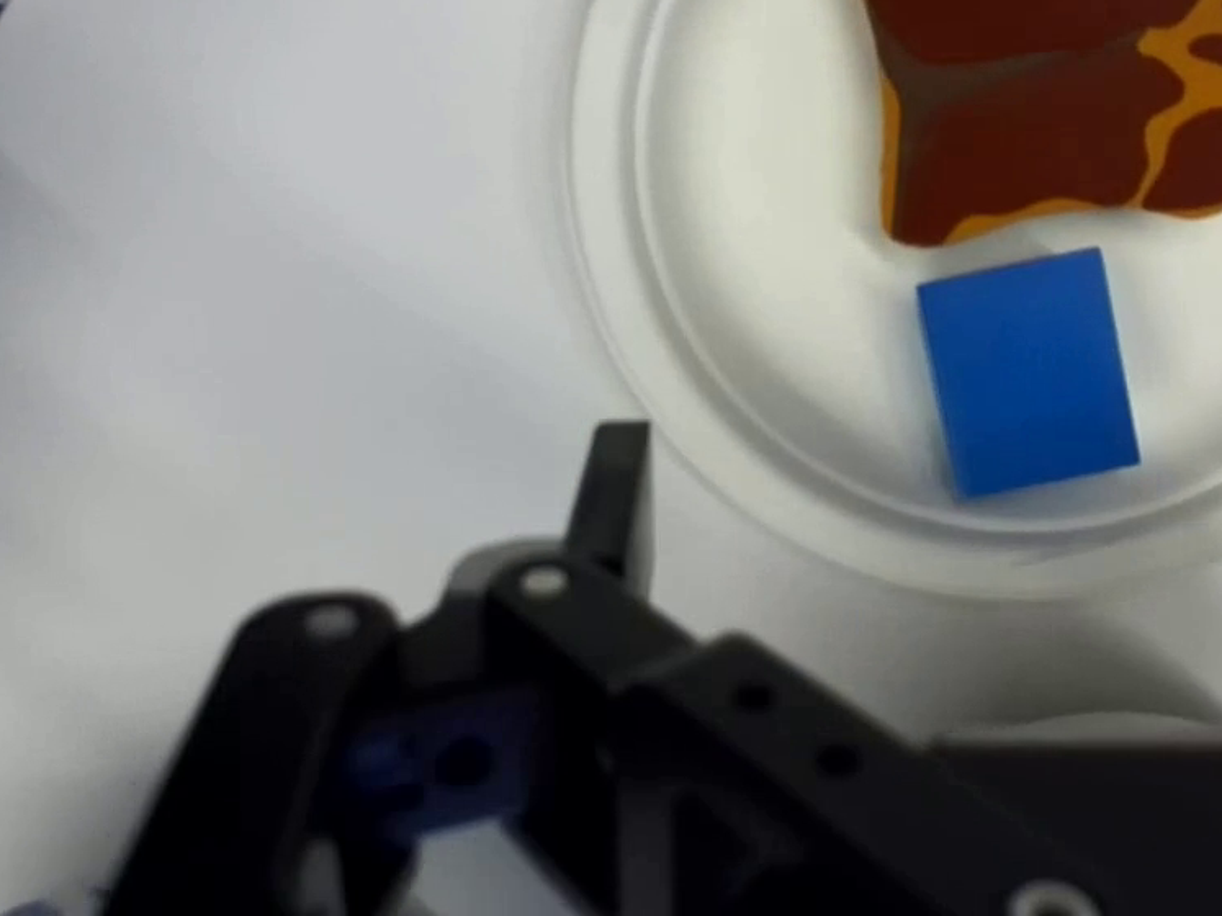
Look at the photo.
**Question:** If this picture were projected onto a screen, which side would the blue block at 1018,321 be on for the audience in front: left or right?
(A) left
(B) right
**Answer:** B

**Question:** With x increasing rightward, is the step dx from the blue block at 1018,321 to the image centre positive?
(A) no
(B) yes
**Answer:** A

